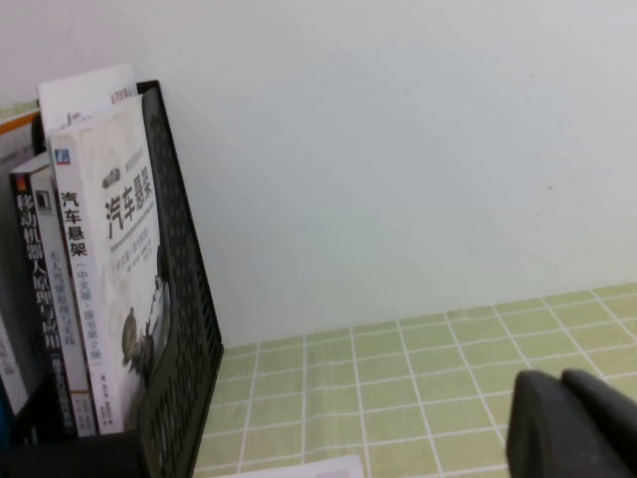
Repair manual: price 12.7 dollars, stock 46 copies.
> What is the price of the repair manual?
The repair manual costs 12.7 dollars.
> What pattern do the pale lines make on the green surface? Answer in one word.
Checked
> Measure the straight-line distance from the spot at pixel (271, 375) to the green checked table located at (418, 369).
13.4 cm.
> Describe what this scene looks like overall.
Several books with Chinese writing on their spines stand upright at the left, beside a black mesh holder. A green surface with pale lines stretches across the lower part of the view, with a plain whitish wall behind it. Dark shapes, probably parts of the gripper, show at the bottom edges.
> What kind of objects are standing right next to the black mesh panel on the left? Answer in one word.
Books
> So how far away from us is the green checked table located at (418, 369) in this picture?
51.0 cm.
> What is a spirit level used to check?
Whether a surface is level or plumb
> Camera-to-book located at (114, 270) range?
35.5 cm.
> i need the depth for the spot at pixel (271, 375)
54.9 cm.
